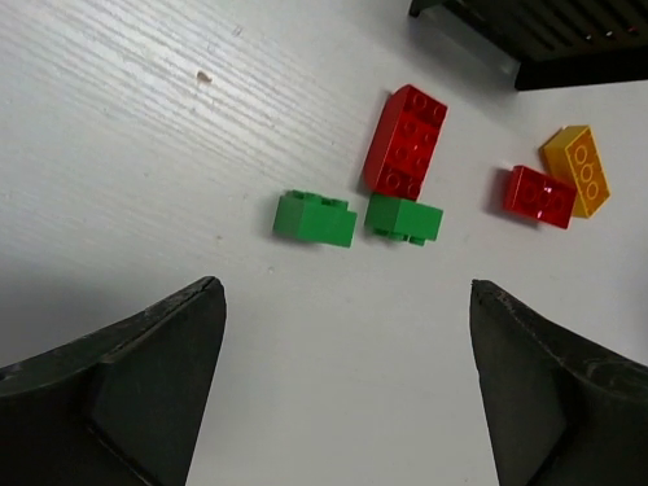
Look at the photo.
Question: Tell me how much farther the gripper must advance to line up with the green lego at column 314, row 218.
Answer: 8.5cm.

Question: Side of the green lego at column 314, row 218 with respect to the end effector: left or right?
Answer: Left.

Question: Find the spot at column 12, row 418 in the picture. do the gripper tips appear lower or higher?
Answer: Higher.

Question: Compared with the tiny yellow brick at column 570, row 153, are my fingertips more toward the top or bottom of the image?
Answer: Bottom.

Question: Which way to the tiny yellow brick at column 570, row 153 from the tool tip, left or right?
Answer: Right.

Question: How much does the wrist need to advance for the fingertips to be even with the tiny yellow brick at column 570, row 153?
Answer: 19.9cm.

